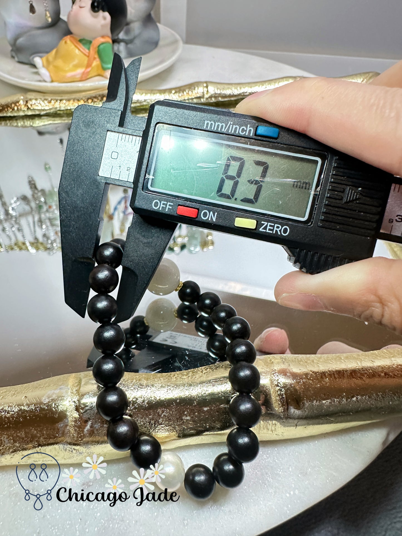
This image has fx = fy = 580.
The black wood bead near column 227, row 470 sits 14.2 centimeters from the camera.
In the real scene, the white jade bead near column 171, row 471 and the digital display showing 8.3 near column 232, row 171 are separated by 7.7 centimeters, point to point.
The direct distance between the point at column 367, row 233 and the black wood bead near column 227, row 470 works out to 6.9 centimeters.
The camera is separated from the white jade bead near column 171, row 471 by 14.4 centimeters.
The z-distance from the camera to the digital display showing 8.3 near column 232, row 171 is 15.0 centimeters.
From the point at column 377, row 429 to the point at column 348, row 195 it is 6.4 centimeters.
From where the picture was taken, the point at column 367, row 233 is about 14.8 centimeters away.
